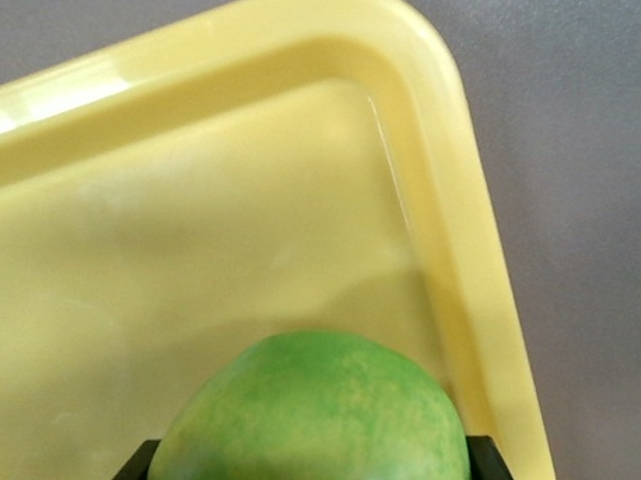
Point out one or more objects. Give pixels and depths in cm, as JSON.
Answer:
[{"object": "apple", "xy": [317, 463], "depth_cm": 11.1}]

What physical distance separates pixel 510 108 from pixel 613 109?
0.032 m

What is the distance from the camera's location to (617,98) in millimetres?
163

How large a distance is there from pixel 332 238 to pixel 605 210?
90 millimetres

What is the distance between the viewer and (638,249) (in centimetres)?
17.4

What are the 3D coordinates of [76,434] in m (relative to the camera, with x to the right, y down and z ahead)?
(-0.095, 0.076, 0.214)

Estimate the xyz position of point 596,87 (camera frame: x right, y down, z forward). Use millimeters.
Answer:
(85, -47, 163)

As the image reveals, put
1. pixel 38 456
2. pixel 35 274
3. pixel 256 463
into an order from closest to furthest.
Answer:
pixel 256 463
pixel 35 274
pixel 38 456

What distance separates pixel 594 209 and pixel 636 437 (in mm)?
91

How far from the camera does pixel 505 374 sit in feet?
0.511

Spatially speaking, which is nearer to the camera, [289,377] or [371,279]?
[289,377]

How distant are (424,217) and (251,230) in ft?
0.191

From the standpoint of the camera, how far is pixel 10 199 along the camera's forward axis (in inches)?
7.47

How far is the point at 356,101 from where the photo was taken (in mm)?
167

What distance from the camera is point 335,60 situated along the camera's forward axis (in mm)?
153

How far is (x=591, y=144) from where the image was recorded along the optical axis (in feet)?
0.548

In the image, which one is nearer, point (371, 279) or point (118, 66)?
point (118, 66)

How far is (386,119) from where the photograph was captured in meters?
0.162
